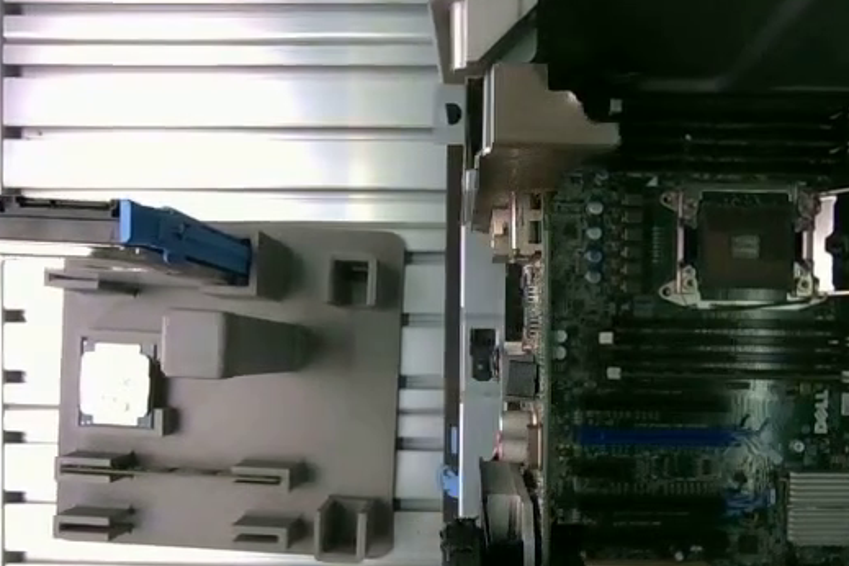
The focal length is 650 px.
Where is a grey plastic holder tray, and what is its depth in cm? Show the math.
Location: (256, 445)
Opposite edges: (62, 380), (396, 396)
Size in the image = sqrt((396 - 62)^2 + (396 - 380)^2) = 334 px
Physical size: about 21.5 cm
Depth = focal length * physical size / size in the image = 650 * 21.5 / 334 = 41.8 cm
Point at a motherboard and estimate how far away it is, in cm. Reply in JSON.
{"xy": [753, 336], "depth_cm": 38.7}
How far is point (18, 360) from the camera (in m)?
0.419
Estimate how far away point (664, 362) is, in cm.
38.8
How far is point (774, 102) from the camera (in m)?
0.385
